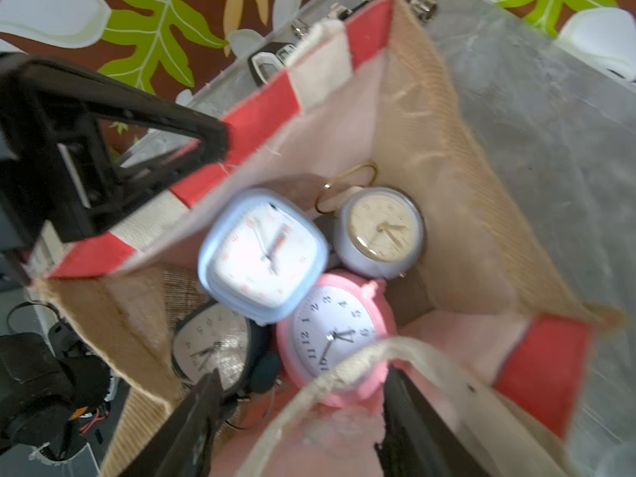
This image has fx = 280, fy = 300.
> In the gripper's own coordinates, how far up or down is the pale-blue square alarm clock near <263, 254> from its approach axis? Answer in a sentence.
In the gripper's own frame, the vertical correction needed to align with the pale-blue square alarm clock near <263, 254> is 2.4 centimeters down.
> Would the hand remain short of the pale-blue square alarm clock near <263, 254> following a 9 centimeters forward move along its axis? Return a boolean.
true
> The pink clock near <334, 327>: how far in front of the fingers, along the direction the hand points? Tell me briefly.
Still 12.6 centimeters.
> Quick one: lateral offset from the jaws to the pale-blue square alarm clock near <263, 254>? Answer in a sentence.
I'd say 2.7 centimeters left.
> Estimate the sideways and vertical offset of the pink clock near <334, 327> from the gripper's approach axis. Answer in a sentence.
In the gripper frame, pointing the fingers straight at the pink clock near <334, 327> calls for a shift of 3.4 centimeters right and 9.7 centimeters down.
